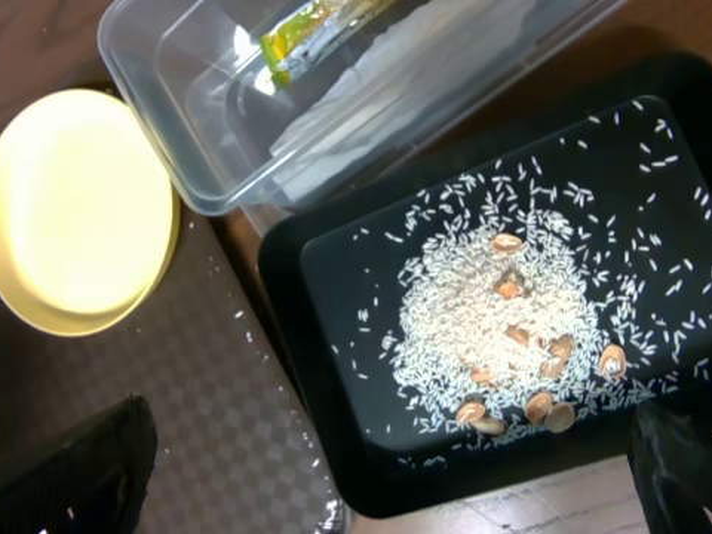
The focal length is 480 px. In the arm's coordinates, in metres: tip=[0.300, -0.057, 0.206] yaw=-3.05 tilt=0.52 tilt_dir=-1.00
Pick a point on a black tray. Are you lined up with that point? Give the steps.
Black tray: pixel (675, 83)
Going straight down, the gripper lands at: (474, 331)
Error right in the picture: about 0.110 m
Error up in the picture: about 0.140 m
Picture right, in the arm's axes = (cos(yaw), sin(yaw)) = (cos(-3.05), sin(-3.05)) = (-0.996, -0.091)
Picture up, in the arm's axes = (-sin(yaw), cos(yaw)) = (0.091, -0.996)
Move = error right * picture right + error up * picture up = 0.110 * (-0.996, -0.091) + 0.140 * (0.091, -0.996) = (-0.097, -0.149) m
Goal = tip + move = (0.300, -0.057) + (-0.097, -0.149) = (0.203, -0.206) m
Distance to move = sqrt((-0.097)^2 + (-0.149)^2) = 0.178 m
Lined up (within 0.02 m)? 0.178 >= 0.02, so no
